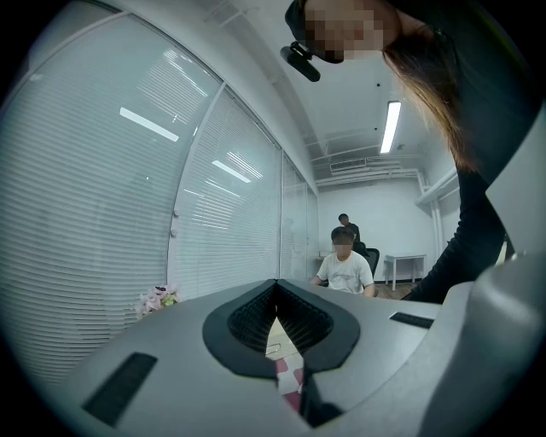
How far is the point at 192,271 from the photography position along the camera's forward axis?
23.36 inches

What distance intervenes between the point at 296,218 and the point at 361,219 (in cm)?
232.7

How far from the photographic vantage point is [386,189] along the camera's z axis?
2.92 meters

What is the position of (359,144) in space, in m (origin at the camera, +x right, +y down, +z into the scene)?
(2.123, -1.835, 2.599)

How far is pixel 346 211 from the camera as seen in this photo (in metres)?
3.32

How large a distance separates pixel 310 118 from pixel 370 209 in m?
2.75

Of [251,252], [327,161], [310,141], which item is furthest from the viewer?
[327,161]

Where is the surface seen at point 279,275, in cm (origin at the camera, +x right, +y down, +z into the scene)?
(6.0, 63.4, 136.5)

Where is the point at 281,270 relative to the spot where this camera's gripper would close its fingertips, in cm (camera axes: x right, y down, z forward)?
(8.3, 55.0, 130.5)

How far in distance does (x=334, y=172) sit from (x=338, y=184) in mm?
606

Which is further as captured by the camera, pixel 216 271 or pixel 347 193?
pixel 347 193

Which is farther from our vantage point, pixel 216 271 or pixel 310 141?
pixel 310 141

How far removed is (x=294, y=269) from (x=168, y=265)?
1.56 m

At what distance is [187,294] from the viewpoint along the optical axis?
54.5 centimetres

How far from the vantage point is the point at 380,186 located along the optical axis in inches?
118.96

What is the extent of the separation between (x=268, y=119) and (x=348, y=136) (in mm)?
2088

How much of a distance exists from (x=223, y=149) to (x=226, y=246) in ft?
2.23

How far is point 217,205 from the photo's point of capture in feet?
2.53

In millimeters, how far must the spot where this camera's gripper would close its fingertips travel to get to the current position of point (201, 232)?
696

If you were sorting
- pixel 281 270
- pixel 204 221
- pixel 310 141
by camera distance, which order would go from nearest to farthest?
1. pixel 204 221
2. pixel 281 270
3. pixel 310 141

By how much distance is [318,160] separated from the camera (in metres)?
3.28

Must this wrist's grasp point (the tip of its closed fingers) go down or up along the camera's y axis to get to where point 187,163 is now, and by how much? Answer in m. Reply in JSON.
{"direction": "up", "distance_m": 0.348}

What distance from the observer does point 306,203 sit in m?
2.50

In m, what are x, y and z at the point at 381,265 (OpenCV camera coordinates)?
(2.755, 1.216, 2.624)

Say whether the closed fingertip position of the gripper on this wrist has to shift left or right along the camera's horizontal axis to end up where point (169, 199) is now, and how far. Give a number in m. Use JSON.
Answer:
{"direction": "left", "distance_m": 0.510}

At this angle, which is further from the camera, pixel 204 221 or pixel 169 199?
pixel 204 221

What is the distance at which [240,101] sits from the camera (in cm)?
96.0
